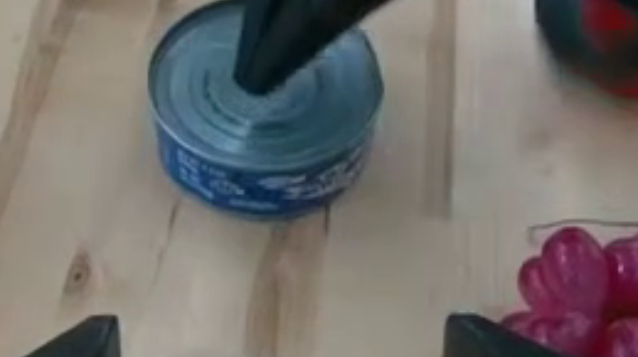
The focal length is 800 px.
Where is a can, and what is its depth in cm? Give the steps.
Location: (259, 151)
Edge pixels: (148, 80), (371, 142)
Span in pixels = √((371 - 148)² + (142 - 80)²) = 231 px
Actual span ≈ 8.1 cm
Depth = focal length · actual span / span in pixels = 800 · 8.1 / 231 = 28.1 cm
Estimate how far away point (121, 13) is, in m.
0.354
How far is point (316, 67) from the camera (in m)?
0.284
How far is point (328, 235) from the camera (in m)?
0.286
